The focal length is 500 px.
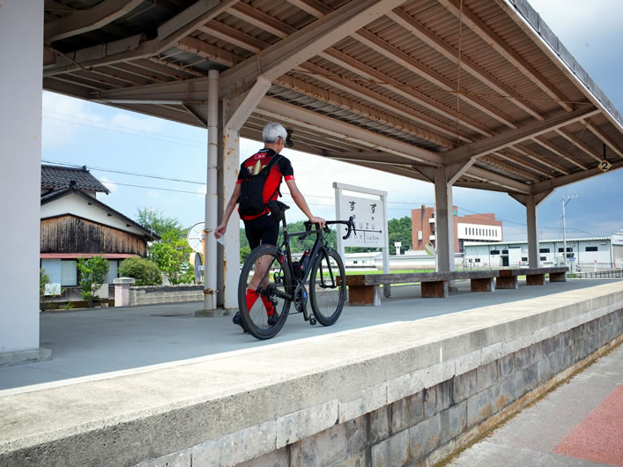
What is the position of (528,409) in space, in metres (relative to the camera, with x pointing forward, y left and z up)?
(5.81, -2.52, -2.05)

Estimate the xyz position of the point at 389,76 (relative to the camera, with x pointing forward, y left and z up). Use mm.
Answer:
(9785, -1538, 3085)

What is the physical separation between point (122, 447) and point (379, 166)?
14766 millimetres

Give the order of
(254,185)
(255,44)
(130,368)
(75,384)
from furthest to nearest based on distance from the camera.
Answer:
(255,44) > (254,185) > (130,368) > (75,384)

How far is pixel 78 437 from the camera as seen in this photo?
171 centimetres

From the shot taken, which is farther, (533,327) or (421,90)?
(421,90)

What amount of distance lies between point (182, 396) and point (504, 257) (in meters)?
72.1

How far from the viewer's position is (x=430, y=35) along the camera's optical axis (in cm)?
822

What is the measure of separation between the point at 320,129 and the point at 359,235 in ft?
8.38

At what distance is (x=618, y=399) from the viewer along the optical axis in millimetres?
6233

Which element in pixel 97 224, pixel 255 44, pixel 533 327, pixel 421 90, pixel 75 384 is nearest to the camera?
pixel 75 384

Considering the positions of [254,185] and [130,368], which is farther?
[254,185]

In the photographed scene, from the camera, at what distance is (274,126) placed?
4484 millimetres

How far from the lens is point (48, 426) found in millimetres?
1734

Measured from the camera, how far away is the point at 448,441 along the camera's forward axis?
4.27m

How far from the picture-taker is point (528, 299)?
847 cm

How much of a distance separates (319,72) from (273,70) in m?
1.88

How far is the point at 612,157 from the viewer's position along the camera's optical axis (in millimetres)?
18186

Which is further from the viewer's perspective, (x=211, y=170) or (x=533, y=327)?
(x=211, y=170)

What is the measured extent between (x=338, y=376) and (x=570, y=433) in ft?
11.0

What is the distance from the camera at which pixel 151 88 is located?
8750 mm

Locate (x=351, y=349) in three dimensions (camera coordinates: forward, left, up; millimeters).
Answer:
(3323, -264, -772)

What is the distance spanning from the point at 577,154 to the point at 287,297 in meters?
16.9
